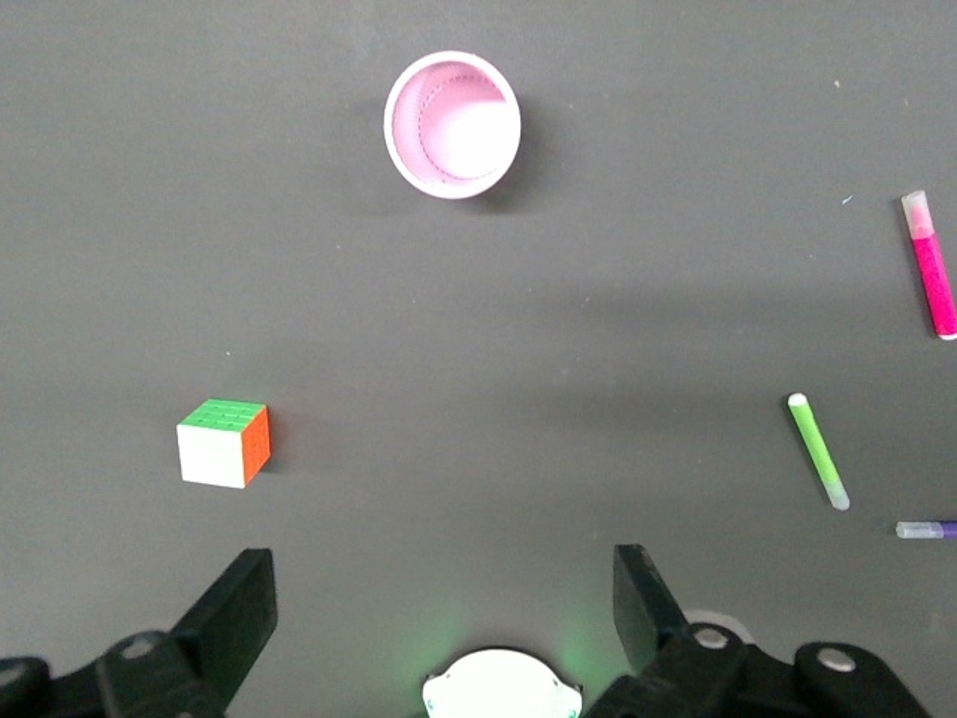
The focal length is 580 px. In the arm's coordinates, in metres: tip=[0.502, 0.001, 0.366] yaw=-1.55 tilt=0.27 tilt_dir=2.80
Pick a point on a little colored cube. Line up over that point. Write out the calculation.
Little colored cube: pixel (223, 443)
Spot straight below the gripper: (510, 297)
Gap right in the image: about -0.266 m
Gap up in the image: about -0.128 m
Image right, in the arm's axes = (cos(yaw), sin(yaw)) = (cos(-1.55), sin(-1.55)) = (0.021, -1.000)
Image up, in the arm's axes = (-sin(yaw), cos(yaw)) = (1.000, 0.021)
Move = gap right * image right + gap up * image up = -0.266 * (0.021, -1.000) + (-0.128) * (1.000, 0.021) = (-0.134, 0.263) m
Target = tip + move = (0.502, 0.001) + (-0.134, 0.263) = (0.368, 0.264) m
Length of the move = sqrt((-0.134)^2 + 0.263^2) = 0.295 m
Lined up before the move (within 0.02 m)? 0.295 >= 0.02, so no
